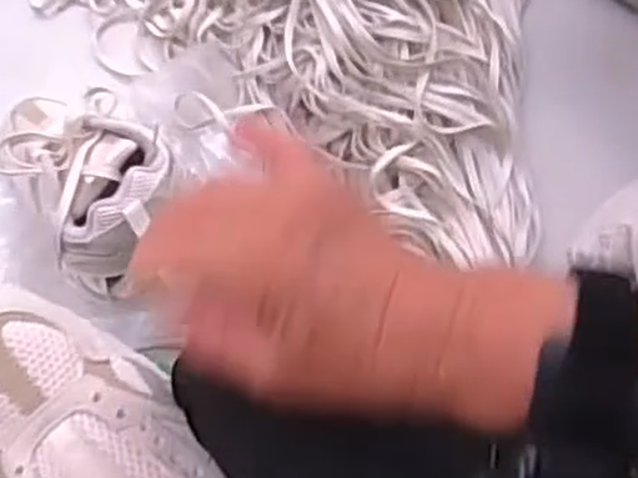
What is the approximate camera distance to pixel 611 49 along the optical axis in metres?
0.840

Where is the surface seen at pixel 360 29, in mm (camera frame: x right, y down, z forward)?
(36, -187, 735)

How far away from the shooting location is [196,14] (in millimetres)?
785

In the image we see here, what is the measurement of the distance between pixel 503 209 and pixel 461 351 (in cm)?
51.1

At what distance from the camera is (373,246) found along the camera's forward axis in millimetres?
284

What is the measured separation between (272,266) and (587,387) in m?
0.103

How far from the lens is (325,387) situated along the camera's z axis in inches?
11.07

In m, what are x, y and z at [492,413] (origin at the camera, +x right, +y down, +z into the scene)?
(0.053, 0.053, 0.269)

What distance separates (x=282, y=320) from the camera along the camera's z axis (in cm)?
27.2

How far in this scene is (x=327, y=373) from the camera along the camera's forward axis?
278mm

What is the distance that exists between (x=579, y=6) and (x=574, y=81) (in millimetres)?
75

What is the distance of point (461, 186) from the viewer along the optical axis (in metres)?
0.764

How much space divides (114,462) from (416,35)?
1.608 feet

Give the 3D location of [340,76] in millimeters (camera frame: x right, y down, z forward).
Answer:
(18, -145, 740)

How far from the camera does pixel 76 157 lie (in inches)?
25.88

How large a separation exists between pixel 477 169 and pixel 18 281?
421 mm

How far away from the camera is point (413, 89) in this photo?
2.470 feet

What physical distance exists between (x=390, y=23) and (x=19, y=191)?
371mm
